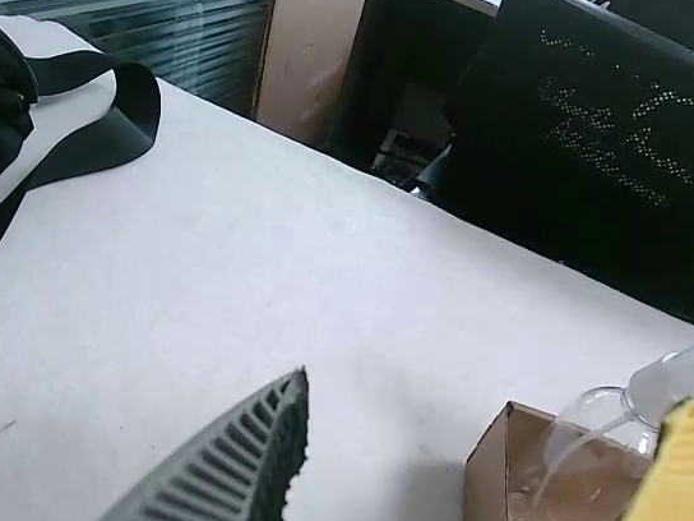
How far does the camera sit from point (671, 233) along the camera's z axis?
1.924 ft

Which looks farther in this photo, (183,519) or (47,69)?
(47,69)

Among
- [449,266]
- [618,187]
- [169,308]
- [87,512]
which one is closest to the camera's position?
[87,512]

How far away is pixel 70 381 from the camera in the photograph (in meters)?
0.29

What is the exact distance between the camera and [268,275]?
15.59 inches

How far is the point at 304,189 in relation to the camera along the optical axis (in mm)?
496

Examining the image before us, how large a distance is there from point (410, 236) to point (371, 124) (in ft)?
5.40

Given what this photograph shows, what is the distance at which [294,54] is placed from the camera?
132.3 cm

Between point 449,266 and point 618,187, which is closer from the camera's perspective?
point 449,266

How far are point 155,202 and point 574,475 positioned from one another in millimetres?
328

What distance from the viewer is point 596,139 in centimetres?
56.3

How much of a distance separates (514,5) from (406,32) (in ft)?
4.69

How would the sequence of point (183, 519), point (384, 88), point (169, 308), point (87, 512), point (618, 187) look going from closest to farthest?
point (183, 519) → point (87, 512) → point (169, 308) → point (618, 187) → point (384, 88)

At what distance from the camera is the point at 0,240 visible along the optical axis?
35.1 centimetres

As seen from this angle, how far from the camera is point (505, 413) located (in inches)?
10.61

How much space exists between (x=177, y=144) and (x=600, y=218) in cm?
43.9

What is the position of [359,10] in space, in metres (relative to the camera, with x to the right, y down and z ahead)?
(0.033, -0.668, 1.547)

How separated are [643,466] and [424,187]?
64.5cm

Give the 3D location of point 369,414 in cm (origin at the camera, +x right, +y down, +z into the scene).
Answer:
(1.3, 8.7, 32.7)

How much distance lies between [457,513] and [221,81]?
1049 mm

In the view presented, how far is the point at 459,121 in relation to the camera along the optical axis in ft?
2.26

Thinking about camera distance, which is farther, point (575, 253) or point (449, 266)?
point (575, 253)

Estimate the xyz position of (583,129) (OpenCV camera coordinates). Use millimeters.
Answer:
(233, -128, 565)
